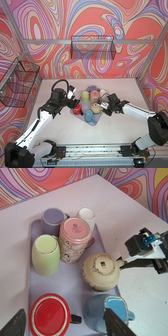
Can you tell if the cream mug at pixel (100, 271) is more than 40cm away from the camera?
no
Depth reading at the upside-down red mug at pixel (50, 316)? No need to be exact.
approximately 20cm
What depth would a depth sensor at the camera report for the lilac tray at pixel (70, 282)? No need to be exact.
approximately 33cm
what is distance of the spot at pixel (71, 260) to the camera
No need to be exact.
approximately 34cm
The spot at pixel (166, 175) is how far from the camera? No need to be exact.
approximately 60cm
